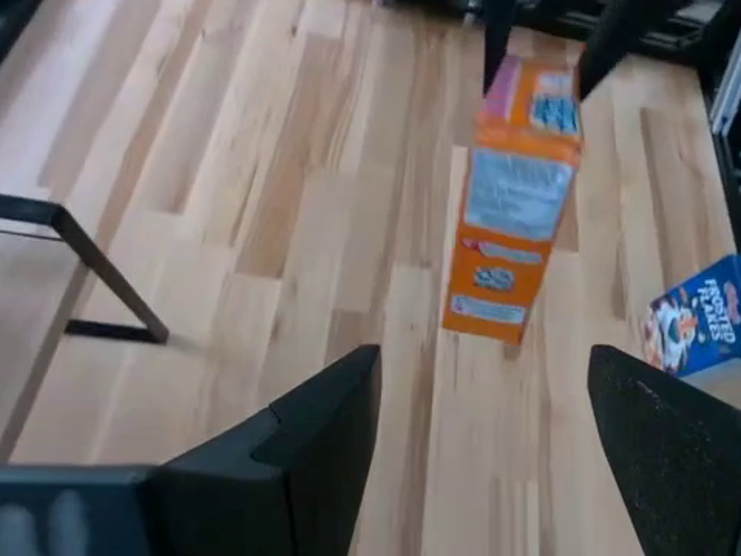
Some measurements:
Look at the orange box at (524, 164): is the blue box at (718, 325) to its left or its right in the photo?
right
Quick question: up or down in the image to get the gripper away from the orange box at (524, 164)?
down
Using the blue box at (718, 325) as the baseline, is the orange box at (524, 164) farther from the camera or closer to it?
closer
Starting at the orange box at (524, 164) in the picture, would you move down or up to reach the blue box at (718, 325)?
down
